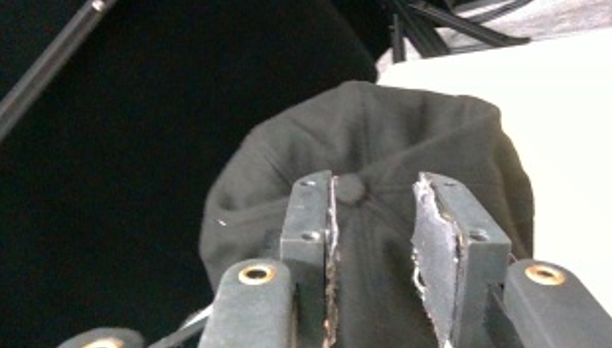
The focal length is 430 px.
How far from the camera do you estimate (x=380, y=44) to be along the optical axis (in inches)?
66.64

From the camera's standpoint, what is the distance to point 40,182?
1112 millimetres

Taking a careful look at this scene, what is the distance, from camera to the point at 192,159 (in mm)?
1317

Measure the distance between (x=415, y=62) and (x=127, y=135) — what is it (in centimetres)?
84.5

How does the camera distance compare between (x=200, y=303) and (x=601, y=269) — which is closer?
(x=601, y=269)

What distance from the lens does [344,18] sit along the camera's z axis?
1.572 m

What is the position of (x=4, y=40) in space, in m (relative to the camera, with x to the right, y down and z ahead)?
(-0.686, -0.305, 1.031)

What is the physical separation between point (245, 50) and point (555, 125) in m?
1.090

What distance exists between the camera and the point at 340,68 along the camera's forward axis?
1584 millimetres

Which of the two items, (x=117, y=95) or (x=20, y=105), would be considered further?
(x=117, y=95)

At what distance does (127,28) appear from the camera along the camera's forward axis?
1.177 meters

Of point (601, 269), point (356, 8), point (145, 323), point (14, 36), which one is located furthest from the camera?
point (356, 8)

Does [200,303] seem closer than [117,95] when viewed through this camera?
No

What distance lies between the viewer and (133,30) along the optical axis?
1.186 metres

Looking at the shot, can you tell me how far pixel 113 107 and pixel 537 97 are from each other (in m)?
1.053

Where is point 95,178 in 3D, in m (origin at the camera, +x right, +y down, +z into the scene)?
(-0.555, 0.014, 1.179)

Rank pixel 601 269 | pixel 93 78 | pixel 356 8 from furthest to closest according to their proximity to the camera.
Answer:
1. pixel 356 8
2. pixel 93 78
3. pixel 601 269

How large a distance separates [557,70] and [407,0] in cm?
110.2

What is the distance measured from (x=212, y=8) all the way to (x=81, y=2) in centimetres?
34.5

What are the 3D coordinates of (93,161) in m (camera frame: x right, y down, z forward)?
(-0.557, -0.034, 1.172)

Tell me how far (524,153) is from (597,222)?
0.117 metres

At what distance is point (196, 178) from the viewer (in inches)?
52.43

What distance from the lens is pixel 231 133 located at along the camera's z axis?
137.9cm
